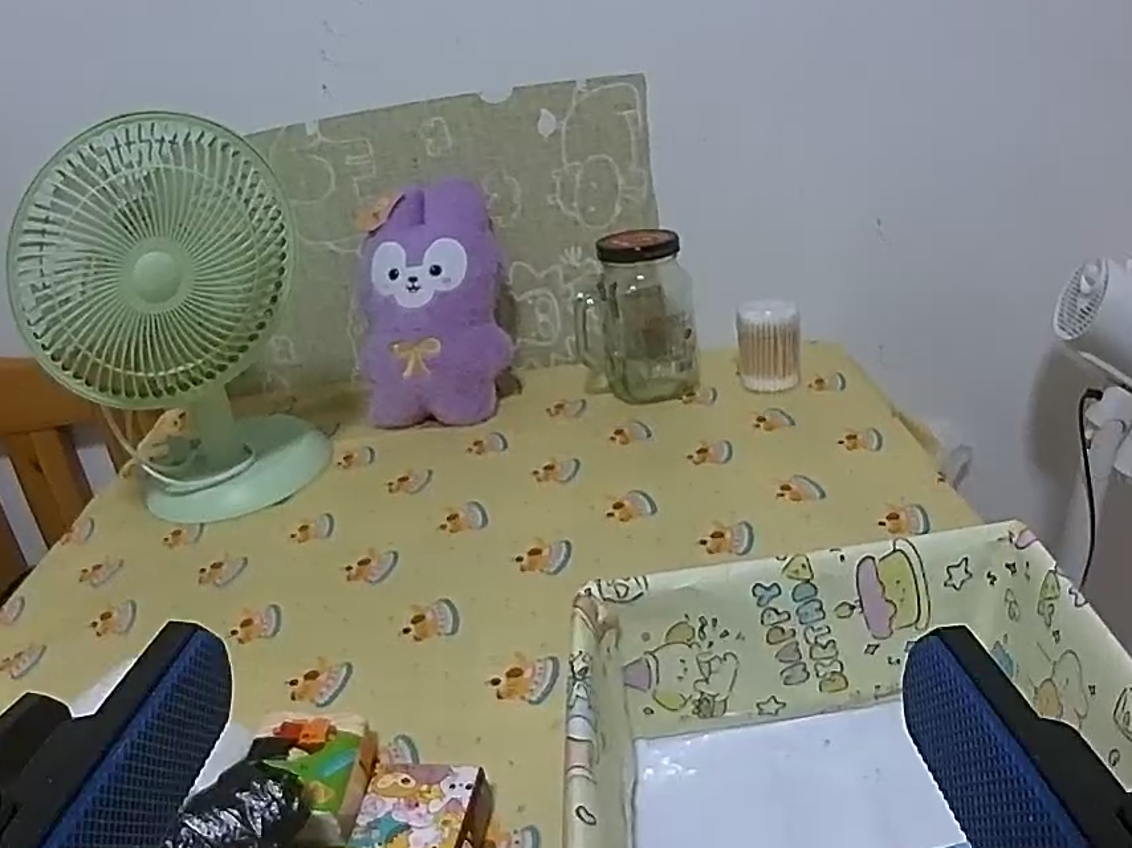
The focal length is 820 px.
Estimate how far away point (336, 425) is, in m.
0.748
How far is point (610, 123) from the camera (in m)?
0.730
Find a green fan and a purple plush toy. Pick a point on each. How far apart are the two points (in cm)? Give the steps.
Green fan: pixel (147, 256), depth ≈ 48.3 cm
Purple plush toy: pixel (435, 357), depth ≈ 69.1 cm
Gap across the image ≈ 17.4 cm
Depth gap = 69.1 - 48.3 = 20.8 cm
Distance = √(gap across the image² + depth gap²) = √(17.4² + 20.8²) = 27.1 cm
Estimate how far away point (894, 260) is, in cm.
77.8
